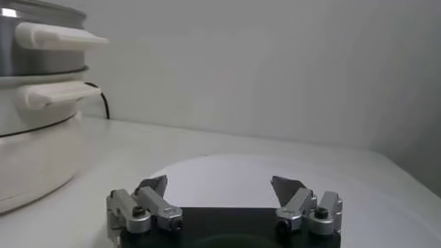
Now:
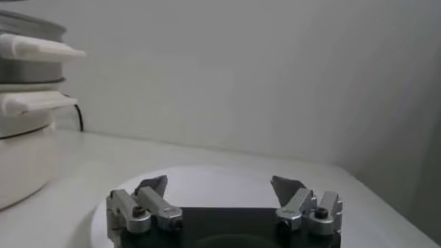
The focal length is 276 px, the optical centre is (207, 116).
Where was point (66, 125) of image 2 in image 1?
[93, 113]
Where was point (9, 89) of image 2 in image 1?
[32, 81]
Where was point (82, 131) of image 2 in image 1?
[109, 119]
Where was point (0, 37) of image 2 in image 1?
[18, 26]
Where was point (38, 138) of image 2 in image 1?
[64, 129]
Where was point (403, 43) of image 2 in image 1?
out of view
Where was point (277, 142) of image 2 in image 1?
[308, 128]
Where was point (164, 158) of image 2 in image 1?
[190, 146]
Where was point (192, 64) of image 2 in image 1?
[217, 47]
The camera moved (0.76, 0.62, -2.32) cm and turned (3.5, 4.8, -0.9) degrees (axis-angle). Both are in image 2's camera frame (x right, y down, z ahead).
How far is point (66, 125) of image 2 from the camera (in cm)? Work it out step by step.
Same point in image 1: (93, 113)
Lens distortion: small
Corrected for the turn = (93, 113) rotated by (-3.5, -4.8, 0.9) degrees = (65, 128)
Parallax in y = 128 − 125 = 3 px, too small to triangulate
Estimated depth ≈ 68.5 cm
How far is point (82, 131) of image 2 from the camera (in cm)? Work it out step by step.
Same point in image 1: (109, 119)
Lens distortion: small
Corrected for the turn = (109, 119) rotated by (-3.5, -4.8, 0.9) degrees = (82, 135)
Parallax in y = 135 − 131 = 4 px, too small to triangulate
Estimated depth ≈ 68.4 cm
